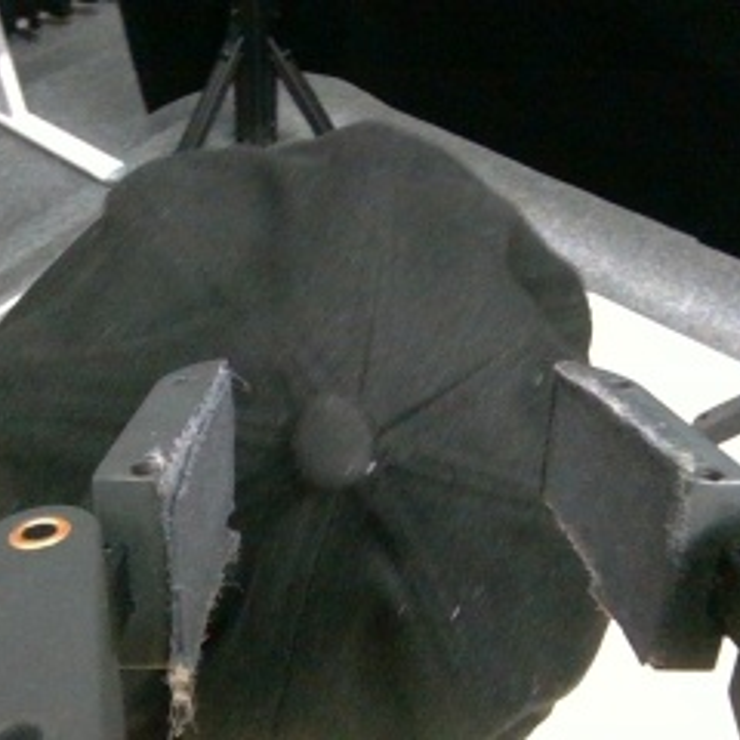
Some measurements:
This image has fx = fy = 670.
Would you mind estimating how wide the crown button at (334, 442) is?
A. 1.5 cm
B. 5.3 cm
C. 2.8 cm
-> A. 1.5 cm
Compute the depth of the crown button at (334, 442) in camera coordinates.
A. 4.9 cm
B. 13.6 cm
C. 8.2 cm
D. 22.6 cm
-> B. 13.6 cm
